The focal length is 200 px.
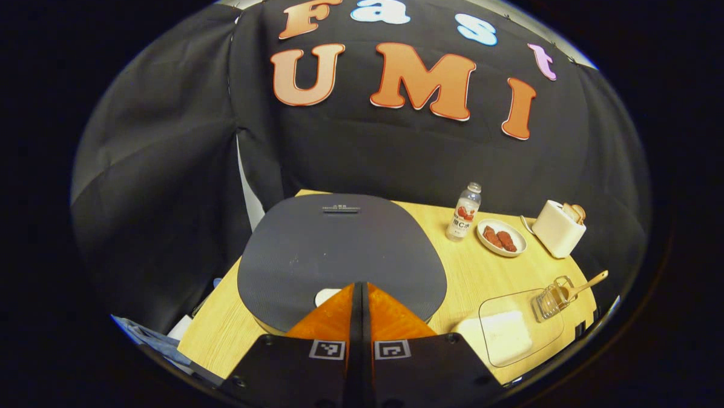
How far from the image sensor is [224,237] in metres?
0.750

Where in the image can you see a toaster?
(559,228)

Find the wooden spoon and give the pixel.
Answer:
(592, 282)

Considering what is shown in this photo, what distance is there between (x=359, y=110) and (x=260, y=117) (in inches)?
17.56

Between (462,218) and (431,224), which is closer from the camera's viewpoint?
(462,218)

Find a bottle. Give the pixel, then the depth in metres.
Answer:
[465, 212], 0.467 metres

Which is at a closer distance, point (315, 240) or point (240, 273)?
point (240, 273)

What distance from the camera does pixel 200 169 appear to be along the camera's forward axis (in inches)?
21.08

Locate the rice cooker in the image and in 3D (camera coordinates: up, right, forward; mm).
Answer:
(338, 255), at (-54, -21, 172)

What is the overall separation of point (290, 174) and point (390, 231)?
0.746 m

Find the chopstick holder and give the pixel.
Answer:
[551,300]

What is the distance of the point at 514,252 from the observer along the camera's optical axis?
437mm

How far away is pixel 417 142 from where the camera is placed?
63.4cm

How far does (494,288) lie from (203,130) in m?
1.096

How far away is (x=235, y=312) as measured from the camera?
0.258 meters

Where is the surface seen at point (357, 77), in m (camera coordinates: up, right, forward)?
(0.487, -0.012, 0.526)

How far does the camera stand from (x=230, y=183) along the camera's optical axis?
74.9 cm

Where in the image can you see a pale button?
(325,296)

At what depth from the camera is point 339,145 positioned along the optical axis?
2.277 ft

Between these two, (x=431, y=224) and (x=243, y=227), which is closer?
(x=431, y=224)

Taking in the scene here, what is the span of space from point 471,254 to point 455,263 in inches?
2.99

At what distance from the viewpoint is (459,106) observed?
0.530 m

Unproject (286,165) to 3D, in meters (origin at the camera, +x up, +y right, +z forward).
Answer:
(0.200, -0.344, 0.815)
